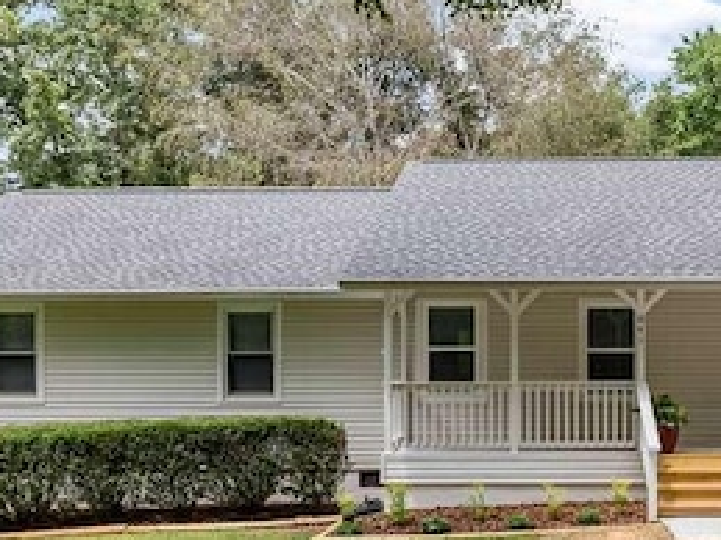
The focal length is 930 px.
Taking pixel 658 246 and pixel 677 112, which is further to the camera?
pixel 677 112

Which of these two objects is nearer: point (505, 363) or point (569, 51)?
point (505, 363)

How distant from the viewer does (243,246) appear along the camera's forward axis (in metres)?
14.5

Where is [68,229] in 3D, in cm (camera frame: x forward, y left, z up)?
(1566, 445, 57)

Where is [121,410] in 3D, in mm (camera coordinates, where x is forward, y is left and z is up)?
(13704, 3283, -2018)

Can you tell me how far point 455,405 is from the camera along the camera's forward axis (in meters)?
11.3

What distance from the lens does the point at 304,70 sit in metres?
27.0

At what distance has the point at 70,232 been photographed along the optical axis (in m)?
15.5

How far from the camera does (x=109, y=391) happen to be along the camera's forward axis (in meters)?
13.8

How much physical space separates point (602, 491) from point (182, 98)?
19416mm

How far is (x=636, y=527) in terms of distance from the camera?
9.16 metres

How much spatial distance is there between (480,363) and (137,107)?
17.8 m

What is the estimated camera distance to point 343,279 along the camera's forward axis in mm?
10752

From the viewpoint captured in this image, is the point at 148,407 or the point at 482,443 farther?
the point at 148,407

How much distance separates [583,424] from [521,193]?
4291mm

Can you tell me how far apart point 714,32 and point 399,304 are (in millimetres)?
24054

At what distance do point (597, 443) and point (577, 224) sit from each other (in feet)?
10.4

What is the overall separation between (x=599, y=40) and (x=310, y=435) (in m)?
18.8

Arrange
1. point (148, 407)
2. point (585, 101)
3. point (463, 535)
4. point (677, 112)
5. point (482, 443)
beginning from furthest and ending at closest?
point (677, 112) → point (585, 101) → point (148, 407) → point (482, 443) → point (463, 535)

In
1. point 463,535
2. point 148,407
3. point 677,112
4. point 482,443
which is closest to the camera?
point 463,535

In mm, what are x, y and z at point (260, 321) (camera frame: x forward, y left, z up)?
(13735, 1366, -769)

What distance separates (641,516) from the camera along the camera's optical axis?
9.73 metres

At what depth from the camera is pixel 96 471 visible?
11.8 meters
